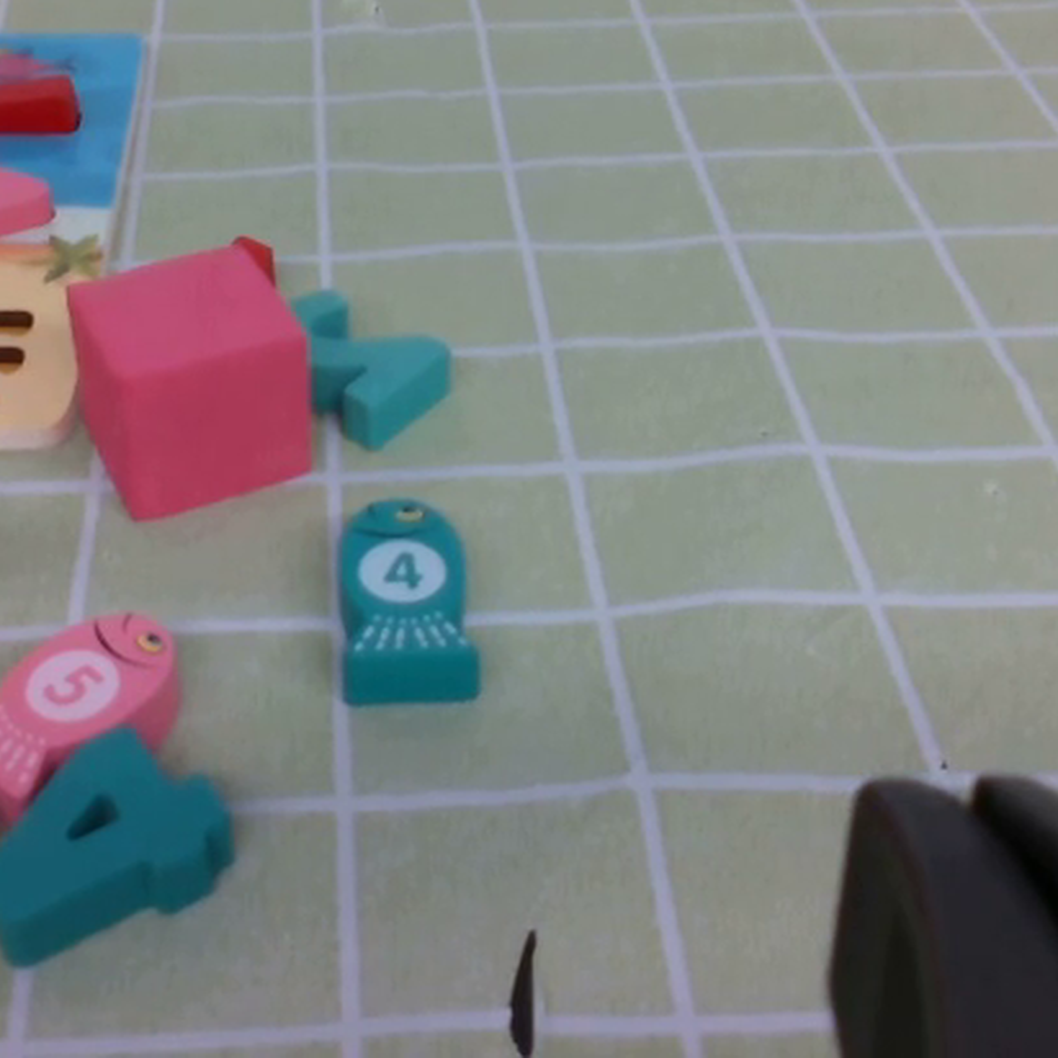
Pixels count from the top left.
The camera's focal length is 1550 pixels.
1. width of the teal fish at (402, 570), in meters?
0.022 meters
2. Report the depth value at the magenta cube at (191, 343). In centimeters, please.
29.0 centimeters
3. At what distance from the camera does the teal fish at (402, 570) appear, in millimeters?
278 millimeters
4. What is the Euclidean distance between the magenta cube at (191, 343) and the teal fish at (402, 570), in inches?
2.3 inches
